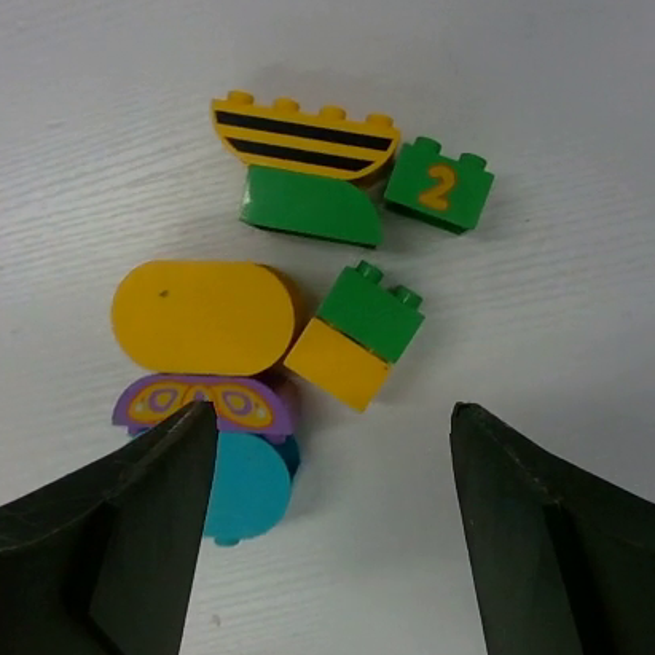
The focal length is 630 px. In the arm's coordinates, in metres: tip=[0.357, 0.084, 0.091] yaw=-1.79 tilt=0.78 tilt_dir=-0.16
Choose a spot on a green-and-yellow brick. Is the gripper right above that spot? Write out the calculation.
Green-and-yellow brick: pixel (356, 337)
Where the gripper would land: (345, 377)
Error right in the image ≈ 0.003 m
Error up in the image ≈ 0.014 m
Image right, in the arm's axes = (cos(yaw), sin(yaw)) = (cos(-1.79), sin(-1.79)) = (-0.217, -0.976)
Image up, in the arm's axes = (-sin(yaw), cos(yaw)) = (0.976, -0.217)
Move = error right × image right + error up × image up = 0.003 × (-0.217, -0.976) + 0.014 × (0.976, -0.217) = (0.013, -0.006) m
Target = tip + move = (0.357, 0.084) + (0.013, -0.006) = (0.370, 0.078) m
Distance to move = √(0.013² + (-0.006)²) = 0.014 m
Lined up (within 0.02 m)? 0.014 < 0.02, so yes
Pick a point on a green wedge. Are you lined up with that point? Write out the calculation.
Green wedge: pixel (308, 209)
Where the gripper would land: (345, 377)
Error right in the image ≈ -0.012 m
Error up in the image ≈ 0.056 m
Image right, in the arm's axes = (cos(yaw), sin(yaw)) = (cos(-1.79), sin(-1.79)) = (-0.217, -0.976)
Image up, in the arm's axes = (-sin(yaw), cos(yaw)) = (0.976, -0.217)
Move = error right × image right + error up × image up = -0.012 × (-0.217, -0.976) + 0.056 × (0.976, -0.217) = (0.057, 0.000) m
Target = tip + move = (0.357, 0.084) + (0.057, 0.000) = (0.414, 0.084) m
Distance to move = √(0.057² + 0.000²) = 0.057 m
Lined up (within 0.02 m)? 0.057 ≥ 0.02, so no
